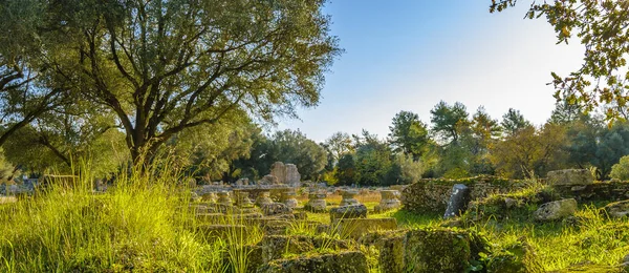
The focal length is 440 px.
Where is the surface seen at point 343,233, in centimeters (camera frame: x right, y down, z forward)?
(39, 130, 596)

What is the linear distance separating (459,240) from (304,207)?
15096 mm

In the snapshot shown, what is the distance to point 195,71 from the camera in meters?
15.4

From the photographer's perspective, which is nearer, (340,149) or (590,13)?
(590,13)

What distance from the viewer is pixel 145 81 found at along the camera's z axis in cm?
1441

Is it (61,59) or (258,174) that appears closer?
(61,59)

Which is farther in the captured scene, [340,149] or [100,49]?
[340,149]

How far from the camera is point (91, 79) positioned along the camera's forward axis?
1520cm

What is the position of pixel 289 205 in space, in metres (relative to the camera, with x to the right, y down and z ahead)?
(-0.98, 2.73, 17.62)

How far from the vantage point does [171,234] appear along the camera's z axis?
414 centimetres

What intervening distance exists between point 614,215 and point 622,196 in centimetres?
258

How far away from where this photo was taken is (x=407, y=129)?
61406mm

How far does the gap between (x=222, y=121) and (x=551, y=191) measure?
1280 cm

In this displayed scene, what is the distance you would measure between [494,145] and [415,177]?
14.4 meters

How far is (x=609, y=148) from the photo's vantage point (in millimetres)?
33250

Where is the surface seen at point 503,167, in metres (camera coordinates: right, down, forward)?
(14.07, 2.30, 33.00)

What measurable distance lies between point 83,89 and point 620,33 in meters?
15.2

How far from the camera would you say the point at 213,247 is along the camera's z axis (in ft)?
13.5

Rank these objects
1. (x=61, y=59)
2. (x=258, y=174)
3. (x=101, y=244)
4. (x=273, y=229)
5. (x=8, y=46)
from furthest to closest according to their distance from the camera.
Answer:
1. (x=258, y=174)
2. (x=61, y=59)
3. (x=8, y=46)
4. (x=273, y=229)
5. (x=101, y=244)

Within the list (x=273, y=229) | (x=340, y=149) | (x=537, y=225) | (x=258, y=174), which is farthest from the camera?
(x=340, y=149)

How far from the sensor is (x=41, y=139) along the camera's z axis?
19.5 m

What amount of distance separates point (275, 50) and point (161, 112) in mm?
4720

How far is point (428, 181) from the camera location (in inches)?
578
